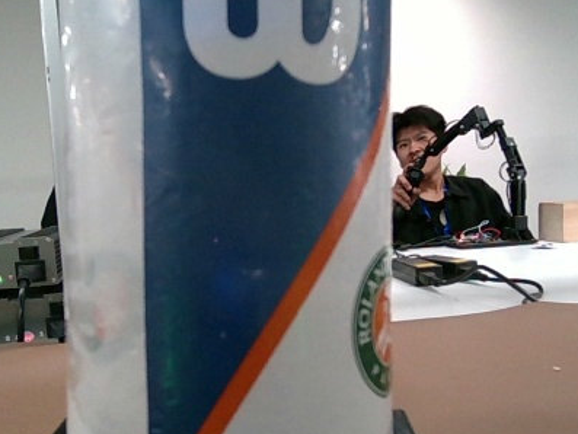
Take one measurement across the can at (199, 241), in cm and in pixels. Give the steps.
Physical size ≈ 6.2 cm
Edge pixels: (63, 241), (389, 241)
Apparent size = 389 - 63 = 326 px
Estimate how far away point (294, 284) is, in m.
0.10
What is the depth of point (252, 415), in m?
0.10
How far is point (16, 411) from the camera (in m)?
0.40
